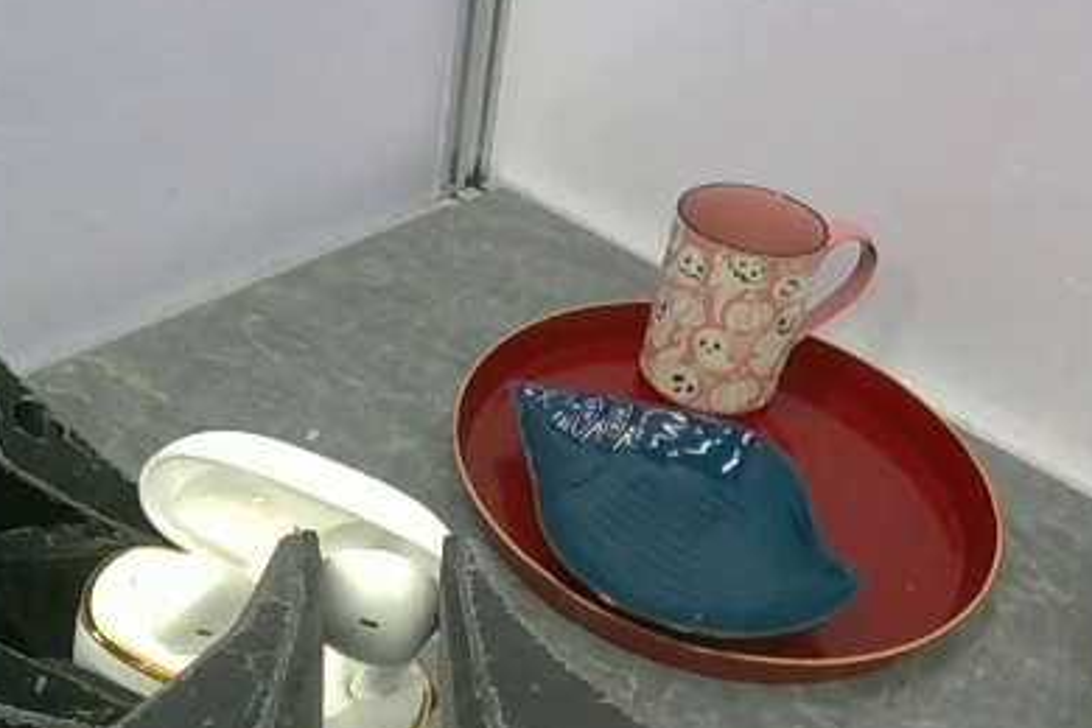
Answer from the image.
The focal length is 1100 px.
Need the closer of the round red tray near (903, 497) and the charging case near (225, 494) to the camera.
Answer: the charging case
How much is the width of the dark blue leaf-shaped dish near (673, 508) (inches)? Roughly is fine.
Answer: 6 in
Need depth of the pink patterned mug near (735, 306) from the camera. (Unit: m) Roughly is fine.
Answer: 0.62 m
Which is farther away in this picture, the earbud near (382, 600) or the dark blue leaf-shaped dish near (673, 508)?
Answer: the dark blue leaf-shaped dish
